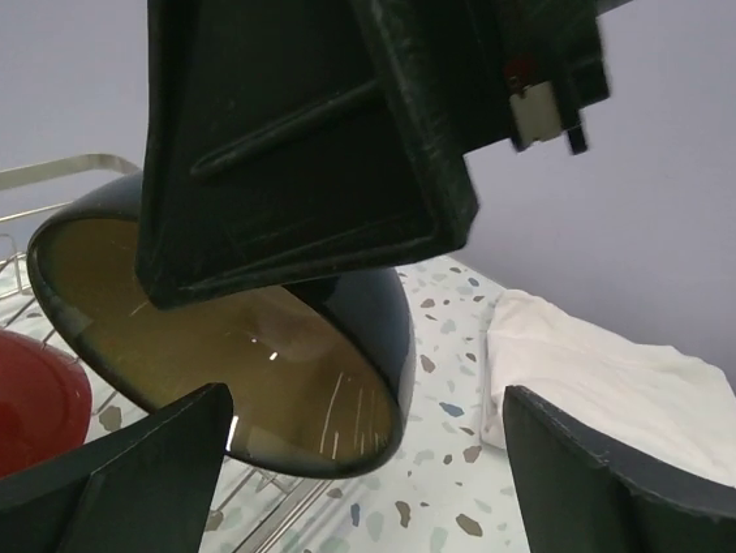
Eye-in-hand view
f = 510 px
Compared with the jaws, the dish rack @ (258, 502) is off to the left.
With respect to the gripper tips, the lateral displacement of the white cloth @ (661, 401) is 26.0 cm to the right.
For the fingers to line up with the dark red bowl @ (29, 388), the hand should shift 16.1 cm to the left.
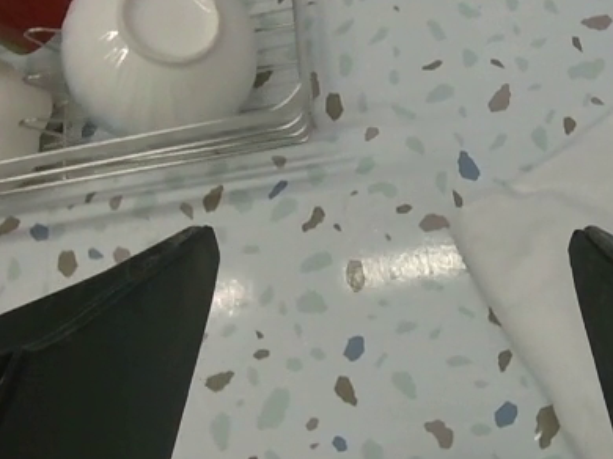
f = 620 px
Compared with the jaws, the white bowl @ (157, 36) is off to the left.
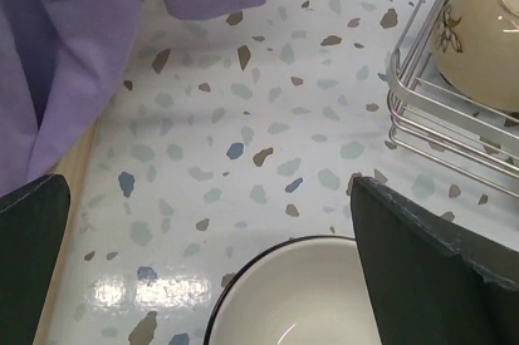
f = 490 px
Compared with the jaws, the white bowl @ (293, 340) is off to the right.
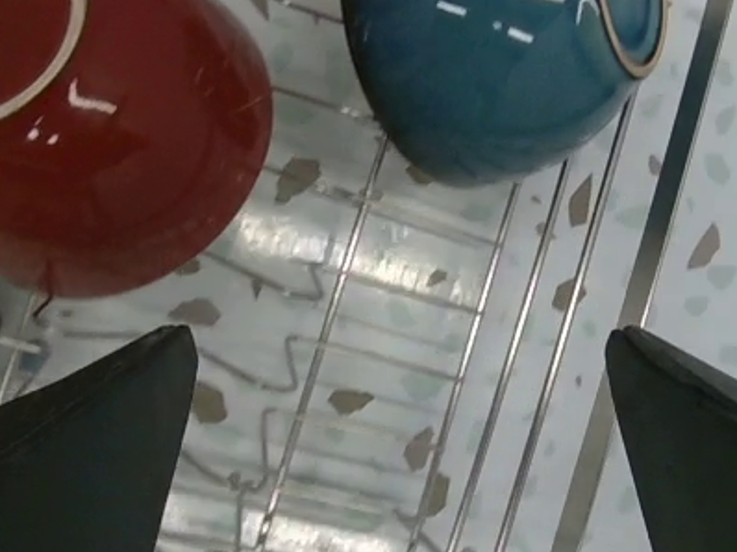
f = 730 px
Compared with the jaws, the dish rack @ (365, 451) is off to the left.
